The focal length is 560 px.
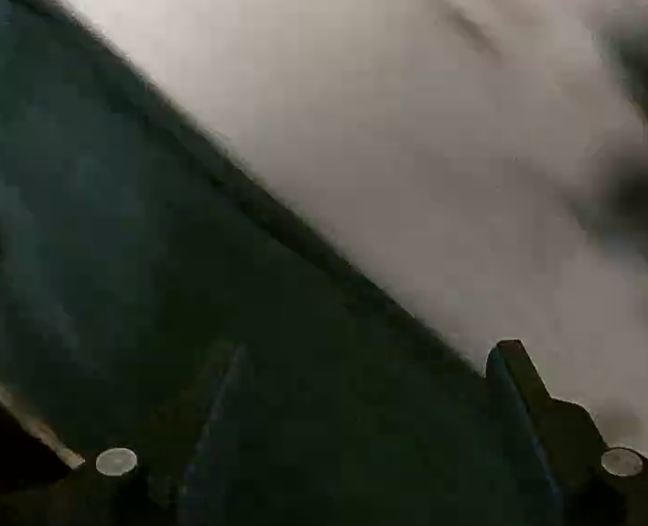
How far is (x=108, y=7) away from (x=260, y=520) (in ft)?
0.711

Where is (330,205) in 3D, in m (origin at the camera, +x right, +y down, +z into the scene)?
(0.002, -0.020, 0.194)

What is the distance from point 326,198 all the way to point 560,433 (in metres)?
0.128

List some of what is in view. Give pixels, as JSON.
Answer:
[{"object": "pants", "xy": [79, 209]}]

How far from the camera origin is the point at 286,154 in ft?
0.632

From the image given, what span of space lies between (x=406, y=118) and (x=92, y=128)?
12.4 centimetres

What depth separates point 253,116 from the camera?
19.2 centimetres

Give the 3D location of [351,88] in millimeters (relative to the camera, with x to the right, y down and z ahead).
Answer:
(9, -58, 181)

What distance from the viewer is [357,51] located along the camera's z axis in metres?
0.177

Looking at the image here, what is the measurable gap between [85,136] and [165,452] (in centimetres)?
16.5

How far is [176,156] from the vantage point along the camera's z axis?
203mm

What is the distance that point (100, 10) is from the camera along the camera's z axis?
0.195 meters

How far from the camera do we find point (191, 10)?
0.612 feet

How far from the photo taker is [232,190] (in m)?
0.201

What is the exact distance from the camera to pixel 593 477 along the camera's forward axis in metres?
0.071
